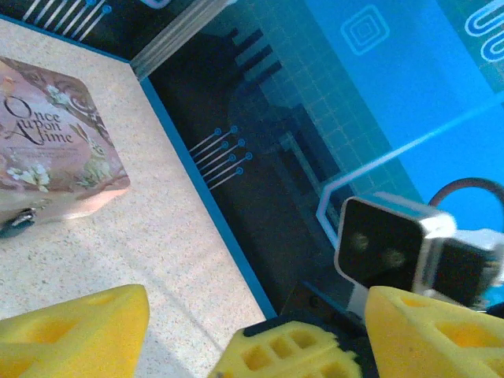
Operator check: the tiny dark padlock at <17, 221> left or right of TCP?
left

What's the depth to the tiny dark padlock at <17, 221>, in mm? Roughly is fine. Number only.
307

